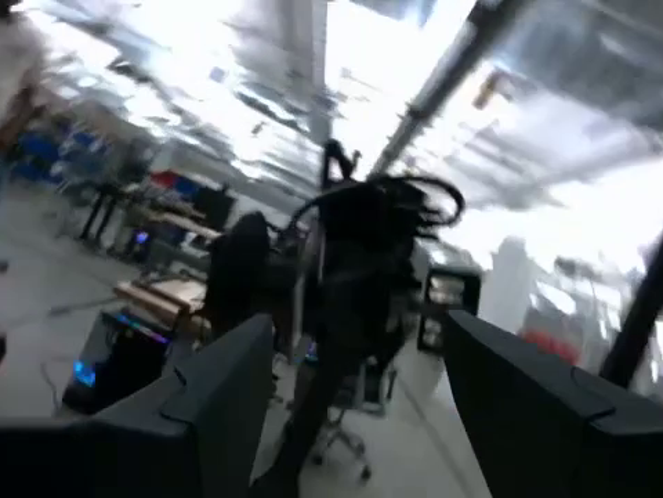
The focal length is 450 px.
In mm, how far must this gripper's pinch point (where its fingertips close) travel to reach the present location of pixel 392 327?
160

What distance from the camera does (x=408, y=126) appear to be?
3267 millimetres

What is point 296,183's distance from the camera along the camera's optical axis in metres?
5.50

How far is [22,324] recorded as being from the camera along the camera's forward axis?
3021 millimetres

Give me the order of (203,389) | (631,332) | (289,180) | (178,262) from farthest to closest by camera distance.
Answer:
(289,180) > (178,262) > (631,332) > (203,389)

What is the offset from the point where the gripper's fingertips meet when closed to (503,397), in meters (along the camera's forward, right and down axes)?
(-0.031, 0.023, 0.006)

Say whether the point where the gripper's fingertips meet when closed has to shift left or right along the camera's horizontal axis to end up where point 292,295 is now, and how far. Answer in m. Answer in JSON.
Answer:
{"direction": "left", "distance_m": 0.032}

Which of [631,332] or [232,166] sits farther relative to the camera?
[232,166]

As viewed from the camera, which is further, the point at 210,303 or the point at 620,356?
the point at 620,356

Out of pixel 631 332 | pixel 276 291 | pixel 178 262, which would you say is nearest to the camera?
pixel 276 291

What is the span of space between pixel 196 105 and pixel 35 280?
2795mm

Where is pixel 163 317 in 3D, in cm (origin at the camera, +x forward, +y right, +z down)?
(205.5, -78.2, 31.8)

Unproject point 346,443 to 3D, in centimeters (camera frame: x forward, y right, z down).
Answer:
(343.6, 10.9, 149.7)

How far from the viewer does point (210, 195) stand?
554.5 cm

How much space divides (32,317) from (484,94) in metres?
3.80

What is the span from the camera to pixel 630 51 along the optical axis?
229.2 centimetres

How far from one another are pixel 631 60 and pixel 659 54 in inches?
5.65

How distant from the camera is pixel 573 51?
2.35m

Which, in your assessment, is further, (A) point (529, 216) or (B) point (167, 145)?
(B) point (167, 145)

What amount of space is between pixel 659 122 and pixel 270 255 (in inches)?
116.45

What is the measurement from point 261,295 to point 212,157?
559.7cm

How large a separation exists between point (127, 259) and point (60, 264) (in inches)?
37.27

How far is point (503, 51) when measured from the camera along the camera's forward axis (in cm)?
251.4

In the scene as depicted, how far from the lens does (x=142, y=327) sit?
2.32 meters

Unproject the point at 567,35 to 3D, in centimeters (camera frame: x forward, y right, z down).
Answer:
(231.0, 120.2, -109.2)

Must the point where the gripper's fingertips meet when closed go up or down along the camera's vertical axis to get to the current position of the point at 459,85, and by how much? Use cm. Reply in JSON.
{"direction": "up", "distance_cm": 92.1}

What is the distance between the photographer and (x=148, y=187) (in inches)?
219.03
